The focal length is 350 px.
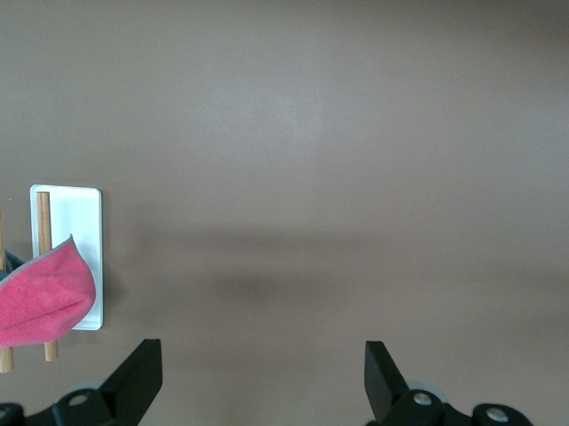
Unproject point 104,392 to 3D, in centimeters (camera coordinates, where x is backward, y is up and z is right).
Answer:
(-11.3, -5.8, -6.0)

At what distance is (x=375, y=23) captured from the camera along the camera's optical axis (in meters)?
0.526

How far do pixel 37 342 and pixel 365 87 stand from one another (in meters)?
0.597

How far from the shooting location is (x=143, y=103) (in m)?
0.531

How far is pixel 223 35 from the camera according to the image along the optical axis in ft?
1.708

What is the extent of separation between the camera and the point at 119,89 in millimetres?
526

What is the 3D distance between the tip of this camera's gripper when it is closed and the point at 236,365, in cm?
48.6

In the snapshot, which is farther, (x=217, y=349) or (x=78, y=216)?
(x=217, y=349)

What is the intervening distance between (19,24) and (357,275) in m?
0.649

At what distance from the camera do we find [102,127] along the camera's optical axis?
53.4 centimetres

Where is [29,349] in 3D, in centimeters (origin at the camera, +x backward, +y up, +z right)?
(-58.3, -22.6, -43.9)

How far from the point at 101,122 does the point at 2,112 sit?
0.149 m

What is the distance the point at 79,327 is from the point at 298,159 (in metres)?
0.460

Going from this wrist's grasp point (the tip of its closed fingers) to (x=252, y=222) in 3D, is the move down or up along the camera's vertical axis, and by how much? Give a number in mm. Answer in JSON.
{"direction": "up", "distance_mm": 53}

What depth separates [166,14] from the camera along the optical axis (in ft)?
1.685

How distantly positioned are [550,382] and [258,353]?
539 millimetres

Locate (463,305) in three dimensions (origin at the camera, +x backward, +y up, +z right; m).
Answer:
(-0.600, -0.156, 0.309)

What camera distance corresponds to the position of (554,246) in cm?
59.0

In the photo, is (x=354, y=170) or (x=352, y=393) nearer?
(x=354, y=170)

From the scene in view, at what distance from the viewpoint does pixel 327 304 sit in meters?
0.591

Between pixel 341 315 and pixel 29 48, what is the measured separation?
0.646 metres

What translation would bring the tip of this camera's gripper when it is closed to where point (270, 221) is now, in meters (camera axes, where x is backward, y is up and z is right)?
(-0.401, 0.055, -0.017)

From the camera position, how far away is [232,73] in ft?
1.736

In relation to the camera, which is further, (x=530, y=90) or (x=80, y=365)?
(x=80, y=365)

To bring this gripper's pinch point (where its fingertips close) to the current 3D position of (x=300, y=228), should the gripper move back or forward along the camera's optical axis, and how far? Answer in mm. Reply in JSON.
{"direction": "forward", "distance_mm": 405}
